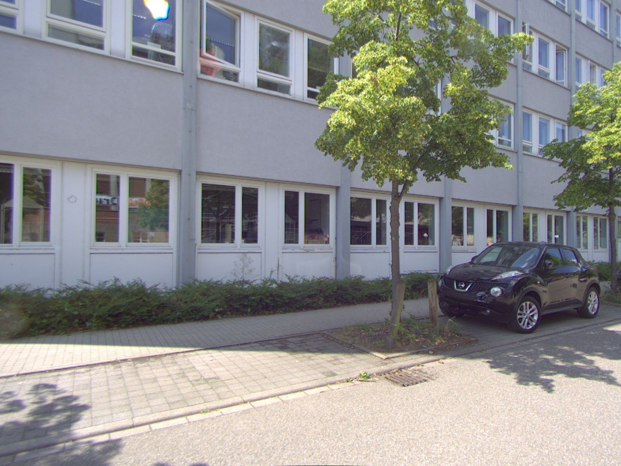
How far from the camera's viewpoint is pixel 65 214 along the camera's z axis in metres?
8.31

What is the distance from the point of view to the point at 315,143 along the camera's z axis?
5.89m

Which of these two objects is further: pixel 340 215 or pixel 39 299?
pixel 340 215

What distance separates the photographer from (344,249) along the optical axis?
11.6 m

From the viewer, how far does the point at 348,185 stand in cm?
1199

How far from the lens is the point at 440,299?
7.41 metres

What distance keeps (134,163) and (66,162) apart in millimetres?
1313

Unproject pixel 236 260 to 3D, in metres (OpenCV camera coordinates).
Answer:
(-1.95, 0.70, 10.18)

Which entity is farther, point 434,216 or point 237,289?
point 434,216

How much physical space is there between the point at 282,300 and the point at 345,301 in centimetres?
158

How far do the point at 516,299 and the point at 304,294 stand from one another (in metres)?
4.52

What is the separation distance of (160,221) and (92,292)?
3641 millimetres

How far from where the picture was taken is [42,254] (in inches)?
319

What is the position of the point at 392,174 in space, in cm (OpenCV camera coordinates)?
(114, -78, 527)

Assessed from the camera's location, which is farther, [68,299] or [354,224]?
[354,224]

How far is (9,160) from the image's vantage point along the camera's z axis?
7883 millimetres

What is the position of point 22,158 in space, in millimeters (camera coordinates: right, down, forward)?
(-5813, -1441, 7954)

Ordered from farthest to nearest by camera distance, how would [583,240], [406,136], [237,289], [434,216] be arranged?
[583,240] → [434,216] → [237,289] → [406,136]

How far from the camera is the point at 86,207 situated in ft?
27.8

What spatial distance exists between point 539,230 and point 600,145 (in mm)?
9006

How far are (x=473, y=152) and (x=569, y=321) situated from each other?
3993mm

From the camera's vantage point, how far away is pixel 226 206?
17.3 metres

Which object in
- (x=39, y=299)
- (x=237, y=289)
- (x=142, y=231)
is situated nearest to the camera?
(x=39, y=299)
